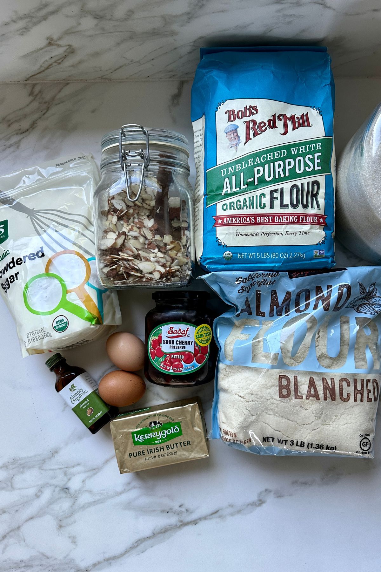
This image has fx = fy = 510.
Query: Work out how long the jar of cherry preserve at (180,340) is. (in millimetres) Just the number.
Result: 107
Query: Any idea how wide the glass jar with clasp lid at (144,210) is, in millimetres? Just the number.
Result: 105
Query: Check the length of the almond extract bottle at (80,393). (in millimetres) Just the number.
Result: 104
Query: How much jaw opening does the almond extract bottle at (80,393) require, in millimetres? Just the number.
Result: 42
